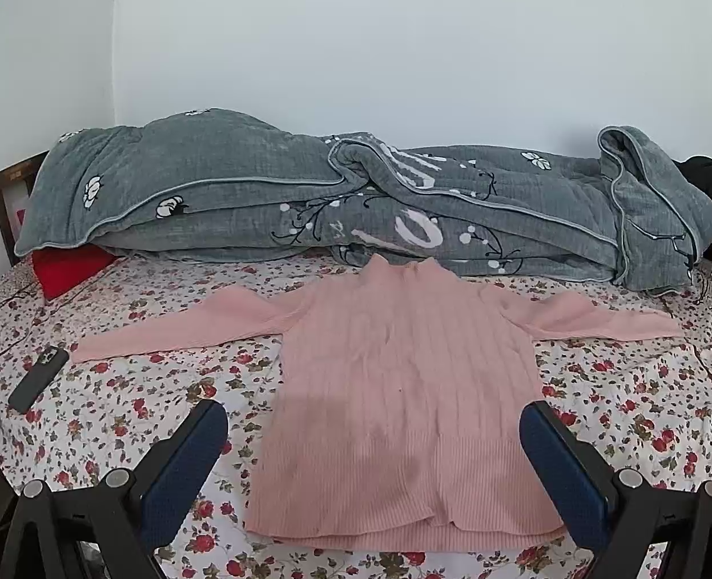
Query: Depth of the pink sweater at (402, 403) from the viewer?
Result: 38.1 cm.
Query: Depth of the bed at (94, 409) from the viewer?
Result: 35.8 cm.
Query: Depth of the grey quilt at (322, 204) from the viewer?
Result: 67.0 cm.
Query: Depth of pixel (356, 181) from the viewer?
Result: 68.7 cm.
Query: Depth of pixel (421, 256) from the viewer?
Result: 67.2 cm.
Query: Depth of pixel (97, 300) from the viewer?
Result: 60.7 cm.
